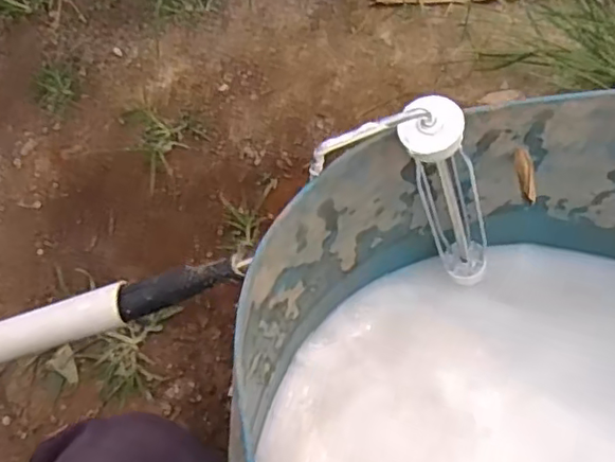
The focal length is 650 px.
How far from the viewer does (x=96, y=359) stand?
0.816 meters

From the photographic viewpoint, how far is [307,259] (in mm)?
459

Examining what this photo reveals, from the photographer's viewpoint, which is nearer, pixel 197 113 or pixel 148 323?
pixel 148 323

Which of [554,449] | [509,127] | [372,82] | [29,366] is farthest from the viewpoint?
[372,82]

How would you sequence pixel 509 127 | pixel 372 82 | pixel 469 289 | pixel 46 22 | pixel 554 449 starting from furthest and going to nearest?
pixel 46 22 → pixel 372 82 → pixel 469 289 → pixel 554 449 → pixel 509 127

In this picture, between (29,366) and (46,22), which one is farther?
(46,22)

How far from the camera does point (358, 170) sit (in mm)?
419

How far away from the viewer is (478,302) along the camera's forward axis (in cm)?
59.1

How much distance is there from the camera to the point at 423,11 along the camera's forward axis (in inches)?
37.72

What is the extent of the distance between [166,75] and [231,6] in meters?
0.156

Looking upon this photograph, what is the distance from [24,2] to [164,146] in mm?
379

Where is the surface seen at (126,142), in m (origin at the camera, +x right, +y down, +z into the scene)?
(-0.264, -0.129, 0.950)

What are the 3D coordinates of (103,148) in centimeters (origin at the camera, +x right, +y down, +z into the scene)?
(-29.7, -12.0, 95.1)

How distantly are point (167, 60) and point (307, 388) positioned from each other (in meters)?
0.618

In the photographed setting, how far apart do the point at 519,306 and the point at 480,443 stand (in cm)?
12.9

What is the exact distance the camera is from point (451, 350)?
56.7 centimetres

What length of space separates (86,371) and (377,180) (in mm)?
531

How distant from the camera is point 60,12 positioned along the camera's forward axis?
1.039 meters

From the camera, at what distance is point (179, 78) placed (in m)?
0.979

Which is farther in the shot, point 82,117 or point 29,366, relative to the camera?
point 82,117

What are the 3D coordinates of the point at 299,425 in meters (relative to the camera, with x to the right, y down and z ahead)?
(-0.007, 0.167, 0.557)

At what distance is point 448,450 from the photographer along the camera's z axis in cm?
53.8

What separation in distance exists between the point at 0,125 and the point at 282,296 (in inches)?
27.32
